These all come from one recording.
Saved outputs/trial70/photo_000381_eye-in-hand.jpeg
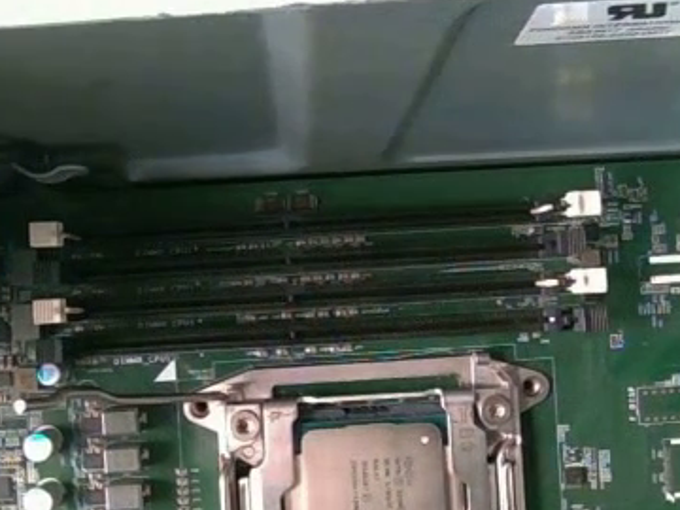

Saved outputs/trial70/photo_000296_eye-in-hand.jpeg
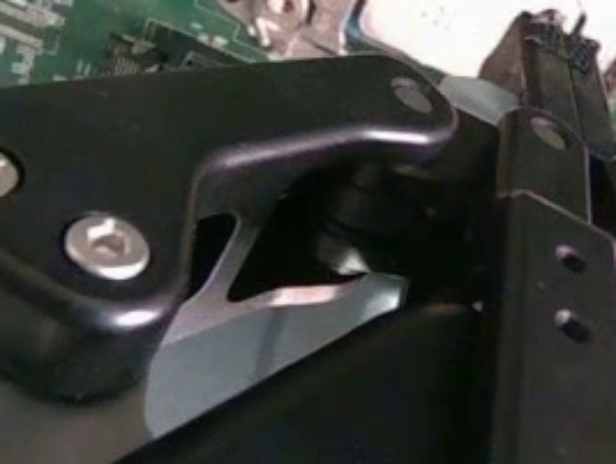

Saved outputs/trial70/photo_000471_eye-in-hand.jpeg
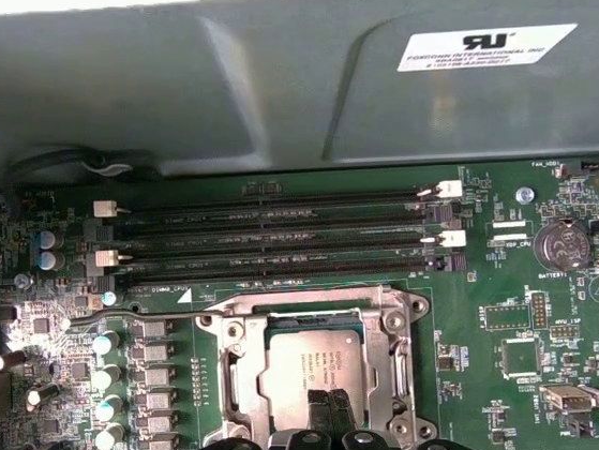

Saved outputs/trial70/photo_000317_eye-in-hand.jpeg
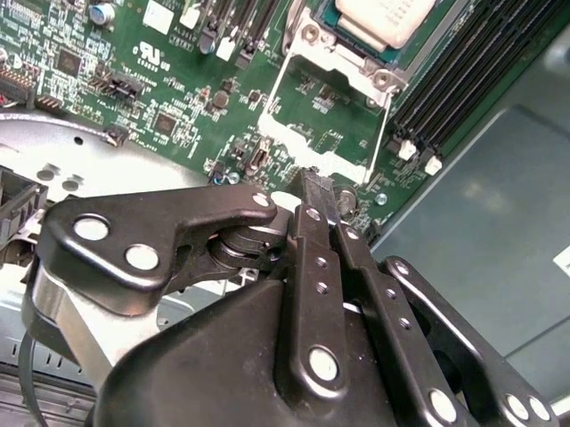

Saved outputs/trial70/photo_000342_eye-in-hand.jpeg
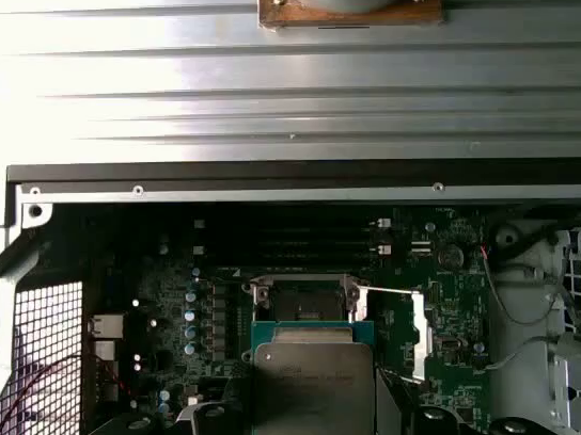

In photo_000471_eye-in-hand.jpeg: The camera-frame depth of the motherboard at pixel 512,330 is 0.188 m.
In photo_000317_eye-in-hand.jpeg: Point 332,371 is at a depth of 0.062 m.
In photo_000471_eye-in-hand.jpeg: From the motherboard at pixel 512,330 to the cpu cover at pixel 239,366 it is 0.123 m.
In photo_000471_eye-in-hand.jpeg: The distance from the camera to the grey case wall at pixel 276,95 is 0.104 m.
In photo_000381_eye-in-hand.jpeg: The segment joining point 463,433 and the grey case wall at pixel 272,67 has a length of 0.119 m.
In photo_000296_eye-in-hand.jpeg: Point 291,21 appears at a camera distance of 0.203 m.
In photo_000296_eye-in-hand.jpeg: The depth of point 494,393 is 0.073 m.
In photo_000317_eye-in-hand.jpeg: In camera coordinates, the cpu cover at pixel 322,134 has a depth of 0.216 m.
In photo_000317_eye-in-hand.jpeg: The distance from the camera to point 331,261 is 0.097 m.
